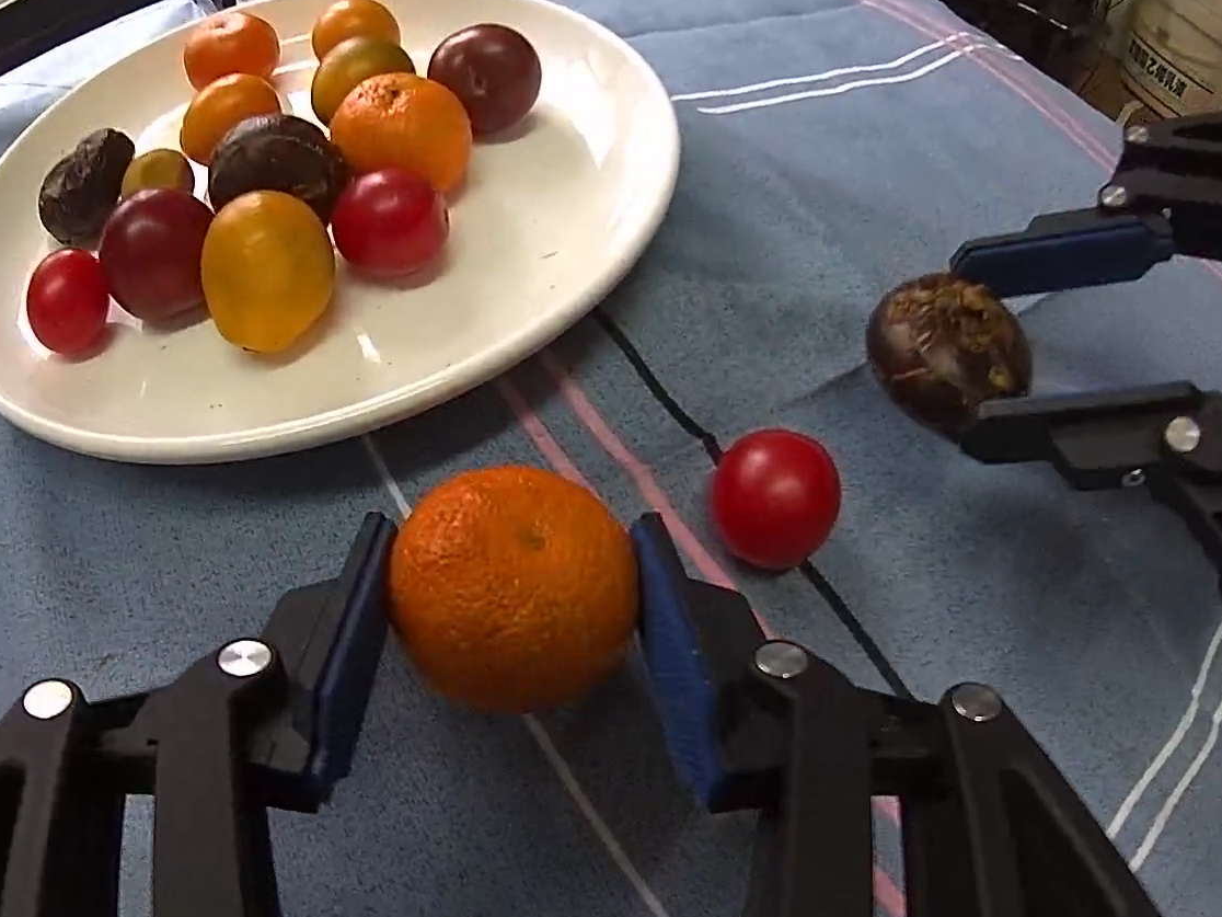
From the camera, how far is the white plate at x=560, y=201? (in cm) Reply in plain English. Looking through the camera, the white plate at x=560, y=201 is about 21.0 cm away.
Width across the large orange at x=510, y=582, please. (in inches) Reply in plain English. Width-wise, the large orange at x=510, y=582 comes in at 1.6 in.
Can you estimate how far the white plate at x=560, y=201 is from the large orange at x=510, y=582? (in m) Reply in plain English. The direct distance between the large orange at x=510, y=582 and the white plate at x=560, y=201 works out to 0.143 m.
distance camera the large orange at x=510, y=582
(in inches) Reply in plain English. The camera is separated from the large orange at x=510, y=582 by 3.8 in.
